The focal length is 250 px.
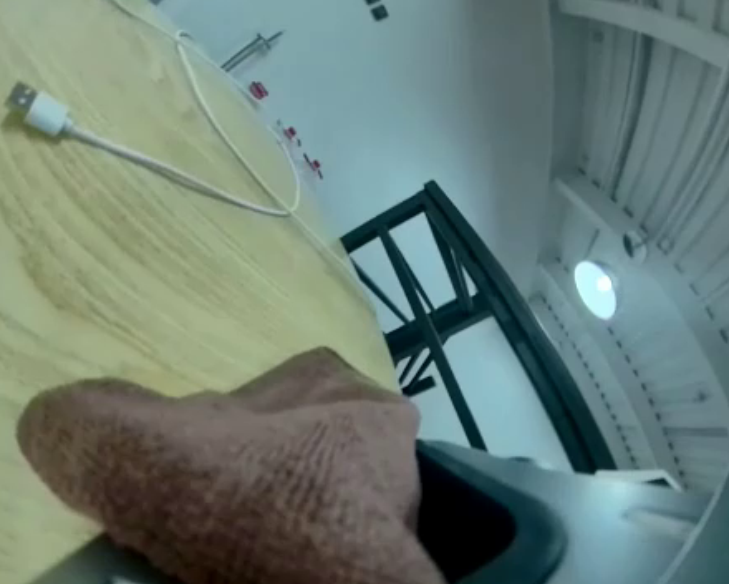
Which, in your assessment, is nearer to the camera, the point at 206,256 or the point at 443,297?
the point at 206,256

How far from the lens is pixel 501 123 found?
66.41 inches

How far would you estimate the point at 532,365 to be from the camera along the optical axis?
1.353ft

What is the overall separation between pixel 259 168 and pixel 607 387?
5.168m

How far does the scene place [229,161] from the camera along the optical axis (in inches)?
7.22

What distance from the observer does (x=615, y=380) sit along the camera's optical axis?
2.241 m

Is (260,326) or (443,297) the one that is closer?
(260,326)

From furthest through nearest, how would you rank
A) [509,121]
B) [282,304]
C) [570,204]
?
[570,204] → [509,121] → [282,304]

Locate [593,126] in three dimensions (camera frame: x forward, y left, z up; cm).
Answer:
(148.9, -198.3, 156.3)

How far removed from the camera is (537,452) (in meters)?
3.202

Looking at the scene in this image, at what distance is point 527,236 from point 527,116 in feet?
5.298

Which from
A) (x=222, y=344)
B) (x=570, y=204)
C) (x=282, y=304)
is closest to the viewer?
(x=222, y=344)

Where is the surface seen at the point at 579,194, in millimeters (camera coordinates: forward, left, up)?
(1887, -2075, 1023)

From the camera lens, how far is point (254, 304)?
137 millimetres

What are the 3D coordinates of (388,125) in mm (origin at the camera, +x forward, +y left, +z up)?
(1627, -148, 1197)

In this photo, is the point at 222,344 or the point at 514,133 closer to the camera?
the point at 222,344

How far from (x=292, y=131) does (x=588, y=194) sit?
8.721ft

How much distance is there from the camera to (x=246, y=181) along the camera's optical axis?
0.635 ft

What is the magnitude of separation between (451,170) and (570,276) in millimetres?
2717

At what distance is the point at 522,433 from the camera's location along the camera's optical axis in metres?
3.459

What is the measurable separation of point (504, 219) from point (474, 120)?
1.271 meters

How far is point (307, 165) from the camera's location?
5.479 feet

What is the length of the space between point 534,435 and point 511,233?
3.533 meters
